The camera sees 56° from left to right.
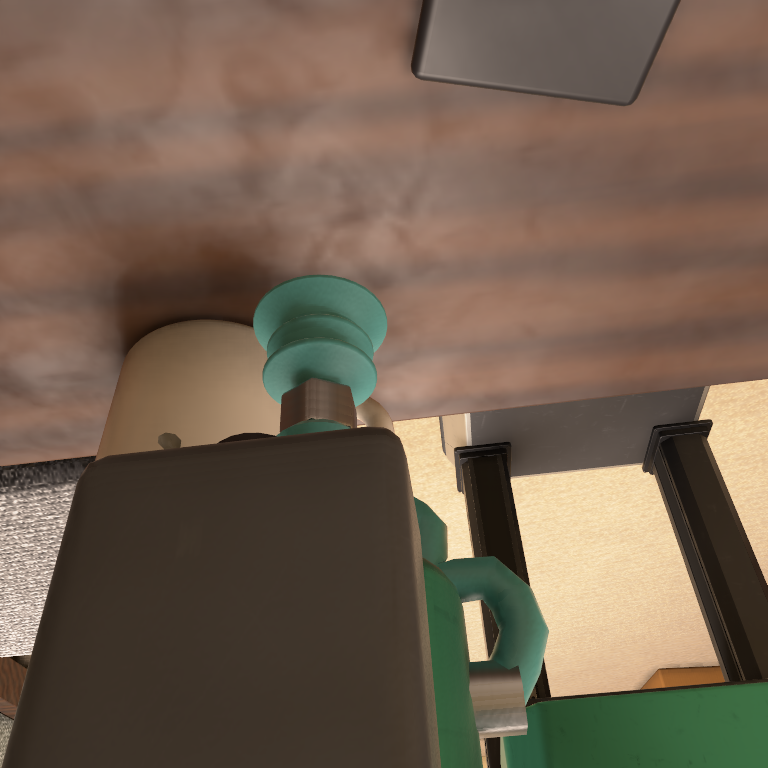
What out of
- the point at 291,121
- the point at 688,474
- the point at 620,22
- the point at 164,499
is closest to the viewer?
the point at 164,499

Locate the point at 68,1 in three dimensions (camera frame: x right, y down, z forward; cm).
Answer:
(-9.1, -11.0, 20.7)

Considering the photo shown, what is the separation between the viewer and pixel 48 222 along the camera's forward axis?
26.5 centimetres

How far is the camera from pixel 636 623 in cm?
262.8

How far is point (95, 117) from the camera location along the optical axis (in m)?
0.23

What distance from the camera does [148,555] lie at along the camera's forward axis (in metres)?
0.06

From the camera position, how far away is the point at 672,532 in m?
2.10

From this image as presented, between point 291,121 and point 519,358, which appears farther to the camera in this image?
point 519,358

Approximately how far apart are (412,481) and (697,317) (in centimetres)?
152.8

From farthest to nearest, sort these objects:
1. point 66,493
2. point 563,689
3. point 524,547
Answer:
point 563,689 → point 524,547 → point 66,493

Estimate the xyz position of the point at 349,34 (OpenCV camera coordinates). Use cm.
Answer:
(-1.0, -10.6, 21.8)

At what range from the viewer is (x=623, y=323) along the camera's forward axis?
1.052 ft

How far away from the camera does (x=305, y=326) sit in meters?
0.12

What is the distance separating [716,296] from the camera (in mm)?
310

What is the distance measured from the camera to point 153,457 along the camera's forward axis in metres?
0.07

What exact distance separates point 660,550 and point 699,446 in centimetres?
107.7

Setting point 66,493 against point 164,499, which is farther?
point 66,493

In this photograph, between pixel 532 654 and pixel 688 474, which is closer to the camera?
pixel 532 654

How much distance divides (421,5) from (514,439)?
1.10m

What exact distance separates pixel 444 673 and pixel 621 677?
3.41 m

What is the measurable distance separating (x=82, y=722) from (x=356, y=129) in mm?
220

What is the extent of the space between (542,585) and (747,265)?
2188 mm

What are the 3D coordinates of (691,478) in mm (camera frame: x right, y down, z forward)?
(510, 157, 1193)
